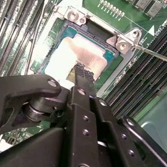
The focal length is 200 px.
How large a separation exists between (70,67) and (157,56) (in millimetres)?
68

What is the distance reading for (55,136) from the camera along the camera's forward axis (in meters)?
0.080

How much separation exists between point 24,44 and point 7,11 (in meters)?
0.028

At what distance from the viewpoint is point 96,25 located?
0.159 meters

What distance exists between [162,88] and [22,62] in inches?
5.03

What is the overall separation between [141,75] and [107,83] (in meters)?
0.031

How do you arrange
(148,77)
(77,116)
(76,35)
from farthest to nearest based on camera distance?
(148,77)
(76,35)
(77,116)

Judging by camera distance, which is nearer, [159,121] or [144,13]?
[144,13]

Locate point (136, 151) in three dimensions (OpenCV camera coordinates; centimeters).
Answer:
(2.4, 3.0, 8.9)

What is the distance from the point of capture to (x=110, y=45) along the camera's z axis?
0.166 metres

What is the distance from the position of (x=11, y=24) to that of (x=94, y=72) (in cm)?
7.9

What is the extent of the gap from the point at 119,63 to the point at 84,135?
0.353 feet

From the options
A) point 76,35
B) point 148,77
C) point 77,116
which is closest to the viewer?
point 77,116

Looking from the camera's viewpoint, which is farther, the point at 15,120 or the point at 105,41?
the point at 105,41

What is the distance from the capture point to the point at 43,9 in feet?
0.493

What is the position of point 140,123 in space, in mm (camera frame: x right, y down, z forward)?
(58, 41, 206)

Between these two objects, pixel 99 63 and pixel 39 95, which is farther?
pixel 99 63

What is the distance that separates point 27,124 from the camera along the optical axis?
4.13 inches

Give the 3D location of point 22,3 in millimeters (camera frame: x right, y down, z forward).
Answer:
(-46, -60, 146)

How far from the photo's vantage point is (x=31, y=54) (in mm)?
166

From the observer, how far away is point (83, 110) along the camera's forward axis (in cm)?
9.9

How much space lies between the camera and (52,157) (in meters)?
0.068

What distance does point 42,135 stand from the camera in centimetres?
7.7
